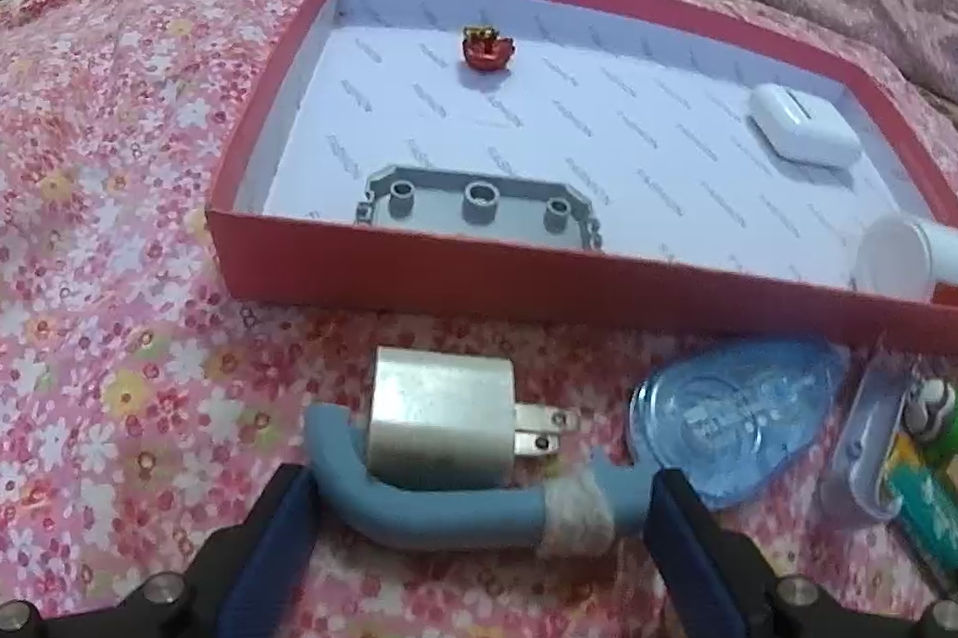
Quick one: in the image, is the red tray at [593, 287] down or up from the white charger plug at [440, 425]?
Up
From this view, does the white charger plug at [440, 425] appear narrower than 13 mm? (Y/N)
N
Which direction, right or left, gets the teal lighter at [931, 510] over to the white charger plug at [440, 425]?
Left
Would a person carrying the red tray at [593, 287] over to the white charger plug at [440, 425] have to move it toward the right or the left side of the photo?
Left
In the image, does the red tray at [593, 287] appear up or down from the teal lighter at [931, 510]?
Up
